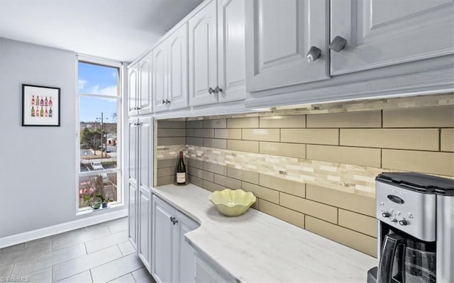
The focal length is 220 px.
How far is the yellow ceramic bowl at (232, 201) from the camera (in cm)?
150.0
